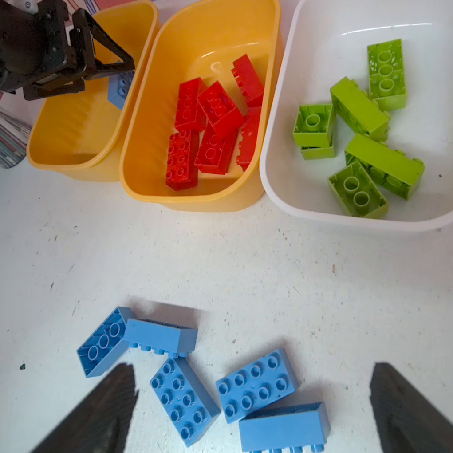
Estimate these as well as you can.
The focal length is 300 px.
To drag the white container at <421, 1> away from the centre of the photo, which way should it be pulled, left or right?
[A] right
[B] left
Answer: [A] right
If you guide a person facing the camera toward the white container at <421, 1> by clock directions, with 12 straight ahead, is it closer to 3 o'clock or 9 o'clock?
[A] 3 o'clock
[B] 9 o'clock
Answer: [B] 9 o'clock
